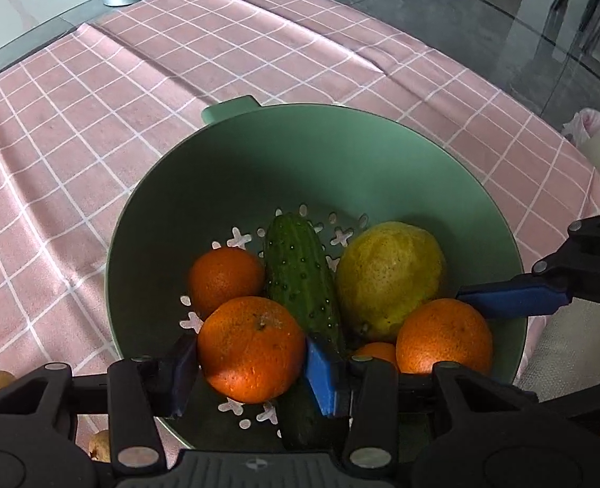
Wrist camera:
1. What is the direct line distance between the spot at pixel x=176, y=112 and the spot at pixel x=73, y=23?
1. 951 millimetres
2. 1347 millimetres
2
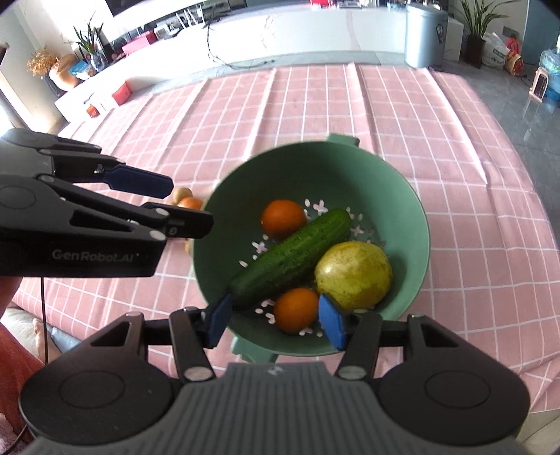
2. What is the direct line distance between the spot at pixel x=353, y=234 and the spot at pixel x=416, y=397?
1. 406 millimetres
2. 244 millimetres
2
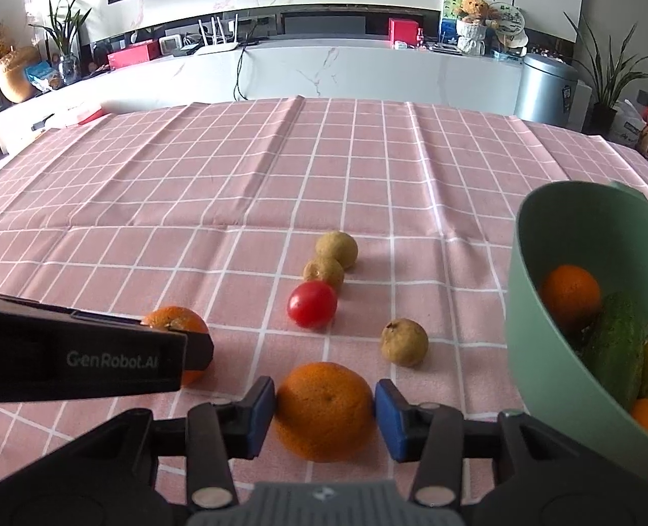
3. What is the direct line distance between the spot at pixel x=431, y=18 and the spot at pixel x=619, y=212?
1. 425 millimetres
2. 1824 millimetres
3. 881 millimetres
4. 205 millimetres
2
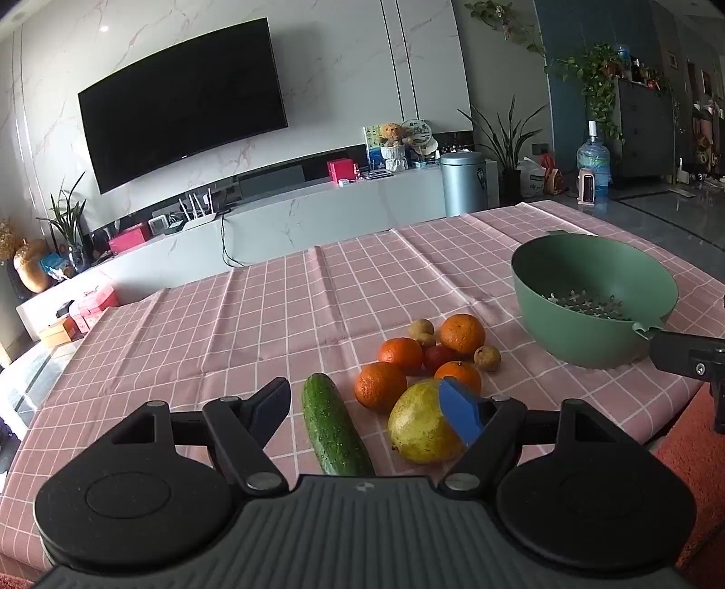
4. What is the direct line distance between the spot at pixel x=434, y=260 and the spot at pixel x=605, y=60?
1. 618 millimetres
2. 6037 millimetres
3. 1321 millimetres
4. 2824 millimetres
4
